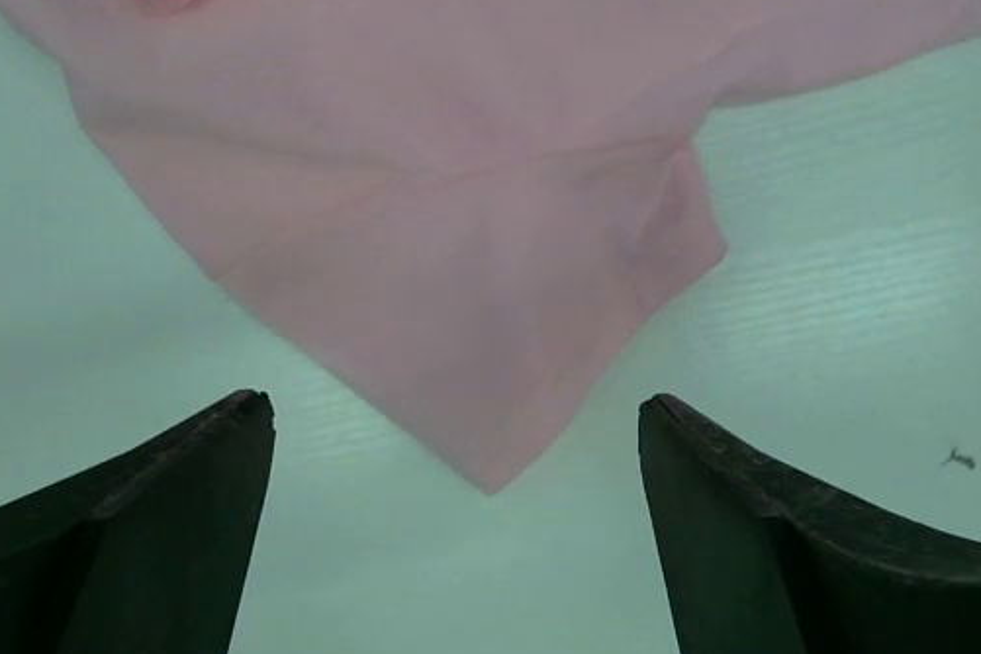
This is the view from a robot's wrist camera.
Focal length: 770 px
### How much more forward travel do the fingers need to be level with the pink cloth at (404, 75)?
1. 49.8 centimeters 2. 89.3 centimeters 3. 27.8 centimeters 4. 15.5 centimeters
4

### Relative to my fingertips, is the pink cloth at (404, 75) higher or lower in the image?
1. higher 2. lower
1

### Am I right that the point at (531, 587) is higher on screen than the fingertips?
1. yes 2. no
2

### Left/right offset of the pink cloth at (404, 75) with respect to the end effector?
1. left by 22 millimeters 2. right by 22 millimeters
1

